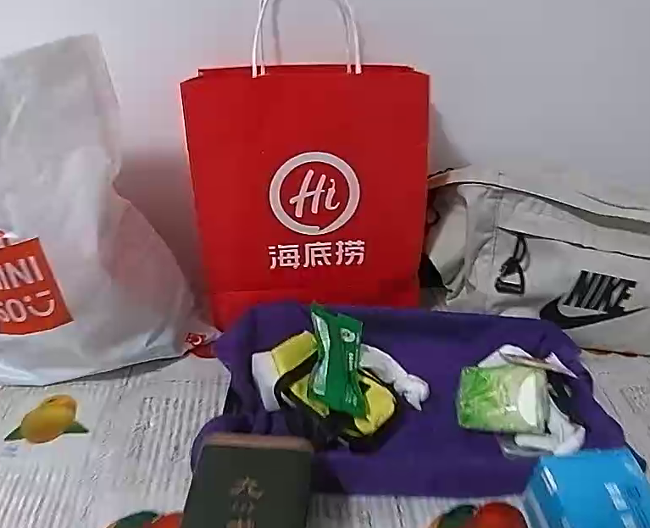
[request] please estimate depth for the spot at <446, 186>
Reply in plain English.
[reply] Estimated at 56.1 cm.
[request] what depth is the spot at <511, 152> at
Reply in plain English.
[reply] Its depth is about 64.0 cm.
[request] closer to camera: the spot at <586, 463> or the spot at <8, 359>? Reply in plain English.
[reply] The spot at <586, 463>, I think.
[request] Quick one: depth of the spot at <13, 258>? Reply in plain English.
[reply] The depth is 38.3 cm.
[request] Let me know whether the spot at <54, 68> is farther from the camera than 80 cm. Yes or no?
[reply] No.
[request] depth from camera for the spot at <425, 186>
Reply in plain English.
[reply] That's 51.6 cm.
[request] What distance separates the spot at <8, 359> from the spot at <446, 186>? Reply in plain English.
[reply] Estimated: 49.4 cm.
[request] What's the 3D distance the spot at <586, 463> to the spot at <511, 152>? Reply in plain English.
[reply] Estimated: 42.8 cm.
